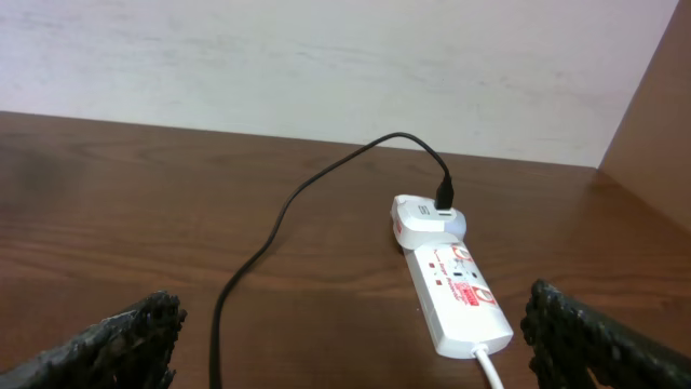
What is the true 3D distance from pixel x=665, y=58 to pixel x=637, y=159? (Unit: cm)
16.0 cm
Quick one: depth of pixel x=503, y=175? (Unit: cm)
58.5 cm
I need to know which is nearer the camera, pixel x=437, y=309 or pixel x=90, y=172.
pixel x=437, y=309
Of pixel x=22, y=318 and pixel x=665, y=58, which lies nearer to the camera?
pixel x=22, y=318
Please report the distance between the lens and pixel x=637, y=159. (Unit: cm)
58.6 cm
